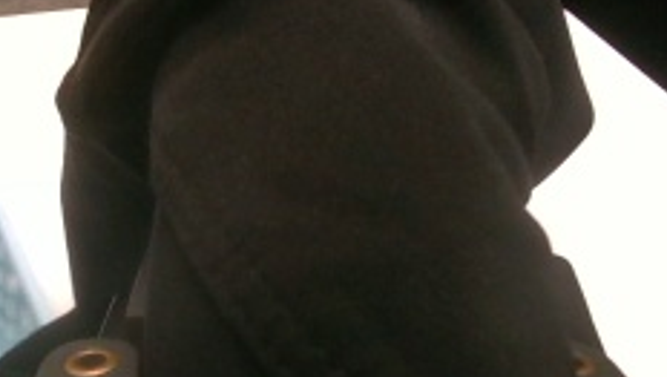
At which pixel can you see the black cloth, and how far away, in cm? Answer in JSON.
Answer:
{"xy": [329, 200], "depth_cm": 7.3}

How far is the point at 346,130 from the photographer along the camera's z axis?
7.7 centimetres

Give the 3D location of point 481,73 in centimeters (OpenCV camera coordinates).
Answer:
(2.0, -1.6, 9.4)

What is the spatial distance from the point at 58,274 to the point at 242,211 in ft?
0.798

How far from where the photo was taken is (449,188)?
0.248 feet

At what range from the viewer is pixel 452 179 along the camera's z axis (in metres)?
0.076

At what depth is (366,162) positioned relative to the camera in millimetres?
75

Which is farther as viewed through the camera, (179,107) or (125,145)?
(125,145)

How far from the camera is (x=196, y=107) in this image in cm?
8.3

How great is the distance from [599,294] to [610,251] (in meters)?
0.045

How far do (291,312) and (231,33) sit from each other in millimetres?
41

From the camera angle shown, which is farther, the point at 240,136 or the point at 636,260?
the point at 636,260

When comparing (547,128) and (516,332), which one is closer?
(516,332)

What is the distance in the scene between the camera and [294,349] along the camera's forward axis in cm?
6.5

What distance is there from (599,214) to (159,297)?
0.446 m

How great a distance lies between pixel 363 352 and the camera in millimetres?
65

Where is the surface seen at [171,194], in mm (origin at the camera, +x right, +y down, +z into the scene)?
(-21, 1, 79)

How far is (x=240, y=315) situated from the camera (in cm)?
6.8
